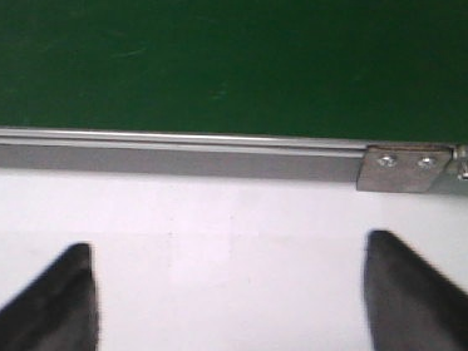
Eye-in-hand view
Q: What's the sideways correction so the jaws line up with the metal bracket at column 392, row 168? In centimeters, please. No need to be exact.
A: right: 7 cm
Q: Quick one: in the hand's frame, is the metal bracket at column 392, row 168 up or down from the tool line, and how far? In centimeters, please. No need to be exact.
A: down: 5 cm
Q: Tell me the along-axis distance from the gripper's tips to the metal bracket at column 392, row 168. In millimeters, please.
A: about 151 mm
